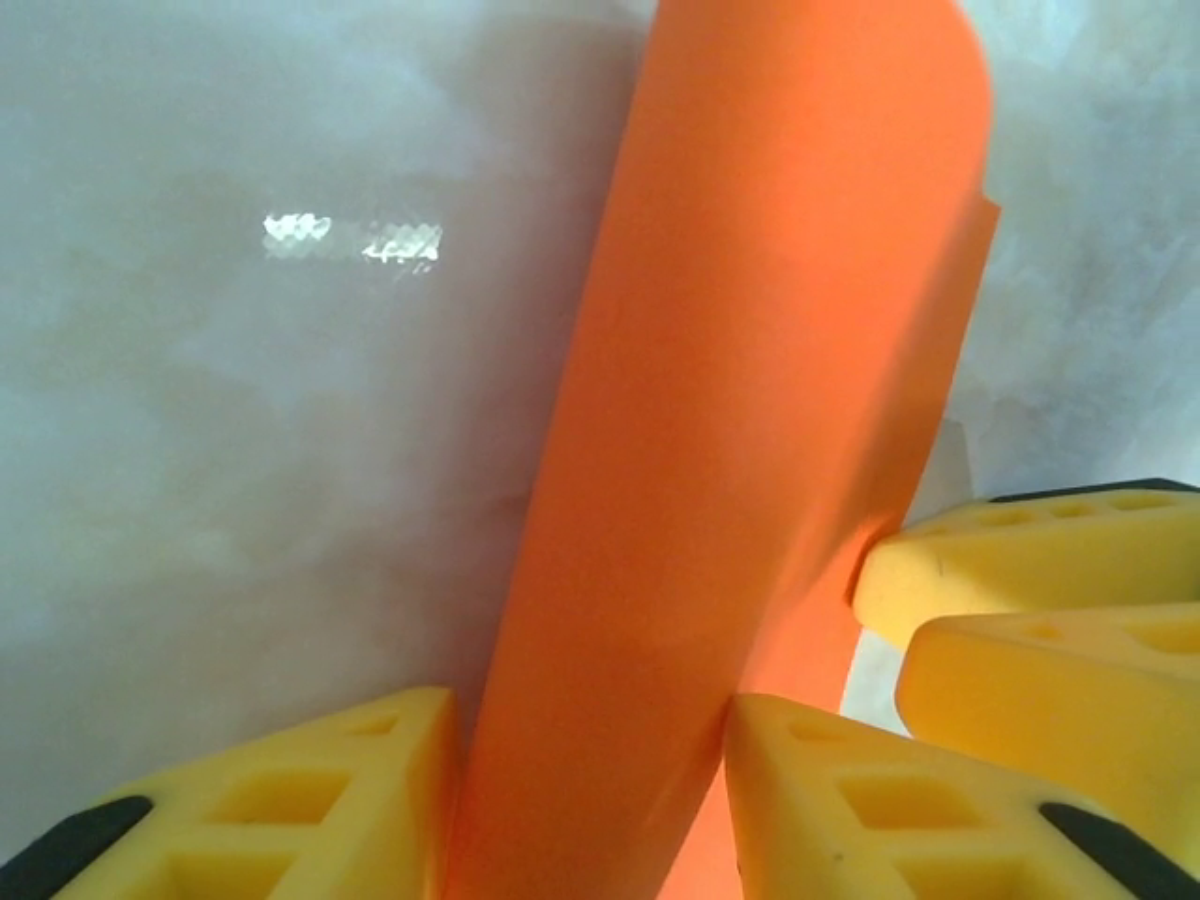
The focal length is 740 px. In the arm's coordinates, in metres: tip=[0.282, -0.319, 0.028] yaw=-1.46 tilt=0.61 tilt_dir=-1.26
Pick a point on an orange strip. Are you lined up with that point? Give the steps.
Orange strip: at (790, 216)
Where the gripper would land, going straight down: (594, 725)
Error right in the image ≈ 0.012 m
Error up in the image ≈ 0.062 m
Image right, in the arm's axes = (cos(yaw), sin(yaw)) = (cos(-1.46), sin(-1.46)) = (0.111, -0.994)
Image up, in the arm's axes = (-sin(yaw), cos(yaw)) = (0.994, 0.111)
Move = error right * image right + error up * image up = 0.012 * (0.111, -0.994) + 0.062 * (0.994, 0.111) = (0.063, -0.005) m
New position = tip + move = (0.282, -0.319) + (0.063, -0.005) = (0.345, -0.324) m
Distance to move = sqrt(0.063^2 + (-0.005)^2) = 0.063 m
Lined up (within 0.02 m)? 0.063 >= 0.02, so no
